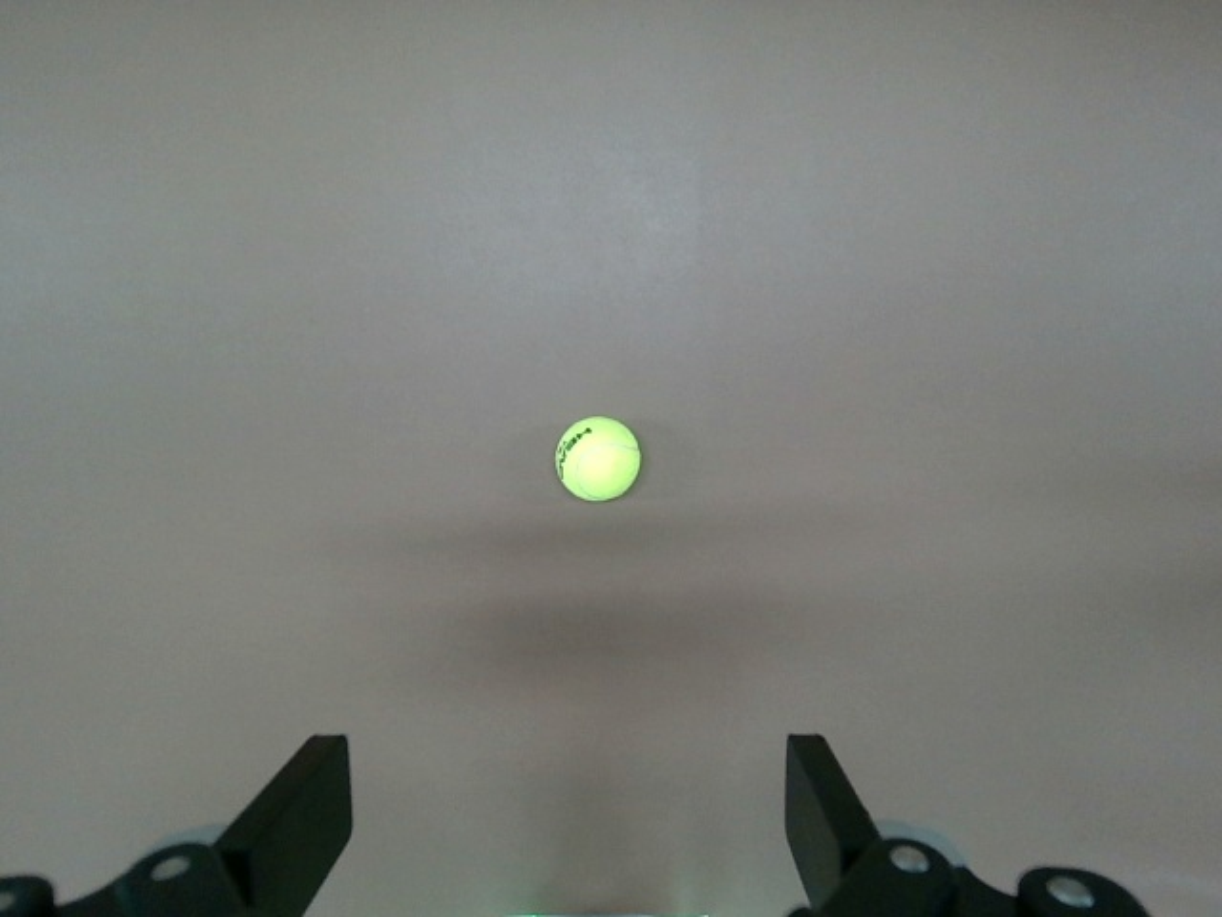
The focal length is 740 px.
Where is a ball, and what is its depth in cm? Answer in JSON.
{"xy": [600, 449], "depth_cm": 55.4}
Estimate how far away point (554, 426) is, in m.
0.598
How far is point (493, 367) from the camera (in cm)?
58.9
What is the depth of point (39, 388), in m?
0.593
